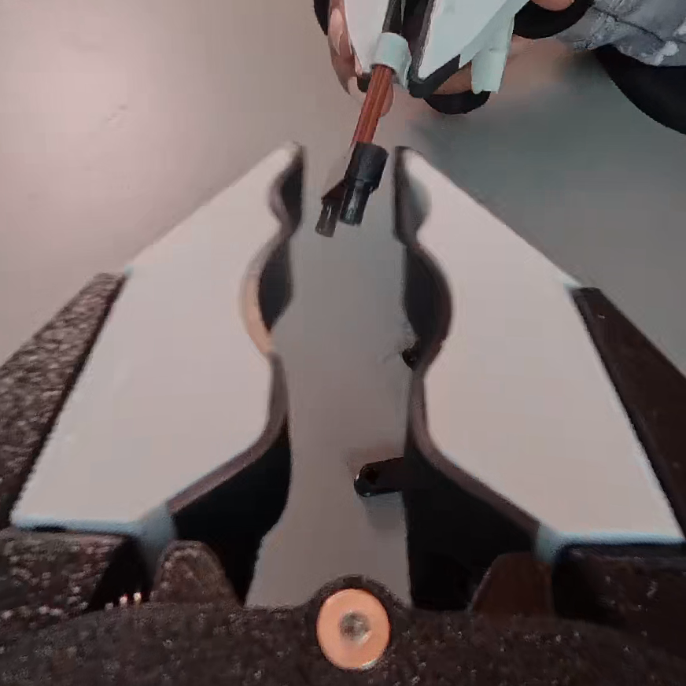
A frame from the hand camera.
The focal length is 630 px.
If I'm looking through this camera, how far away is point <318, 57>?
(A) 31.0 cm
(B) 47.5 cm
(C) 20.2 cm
(A) 31.0 cm
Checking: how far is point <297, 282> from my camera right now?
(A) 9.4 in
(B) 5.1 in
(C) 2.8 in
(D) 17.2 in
(A) 9.4 in
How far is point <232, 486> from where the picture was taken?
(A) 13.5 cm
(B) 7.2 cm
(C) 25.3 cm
(B) 7.2 cm
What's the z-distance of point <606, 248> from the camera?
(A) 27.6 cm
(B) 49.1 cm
(A) 27.6 cm
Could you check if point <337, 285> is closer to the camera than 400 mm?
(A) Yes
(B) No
(A) Yes
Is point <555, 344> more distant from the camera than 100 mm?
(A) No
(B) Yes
(A) No
